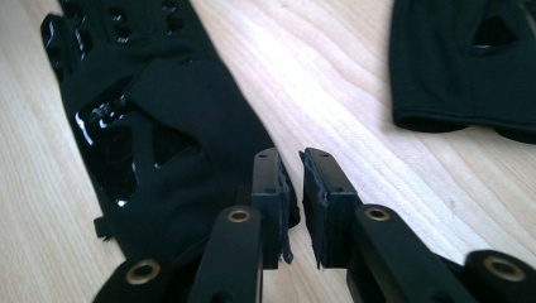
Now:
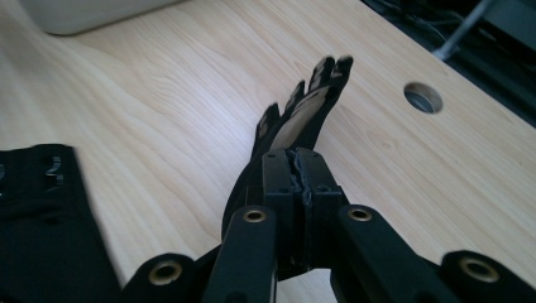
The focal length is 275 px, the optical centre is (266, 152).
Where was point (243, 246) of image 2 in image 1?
on the gripper
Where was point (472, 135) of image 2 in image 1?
out of view
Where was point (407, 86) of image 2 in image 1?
out of view
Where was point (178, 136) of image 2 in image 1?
out of view
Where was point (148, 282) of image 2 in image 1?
on the gripper
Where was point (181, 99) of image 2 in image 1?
out of view
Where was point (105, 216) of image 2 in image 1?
[234, 65]
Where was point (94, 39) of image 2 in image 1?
out of view
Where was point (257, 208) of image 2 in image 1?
on the gripper
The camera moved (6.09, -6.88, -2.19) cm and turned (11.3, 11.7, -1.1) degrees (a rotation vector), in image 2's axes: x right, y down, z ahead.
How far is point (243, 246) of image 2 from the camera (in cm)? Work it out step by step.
In image 1: it moves with the camera, so can't triangulate
Depth by eye ≈ 6.0 cm
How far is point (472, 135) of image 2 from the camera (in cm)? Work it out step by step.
In image 1: out of view, so can't triangulate
Depth by eye ≈ 31.4 cm
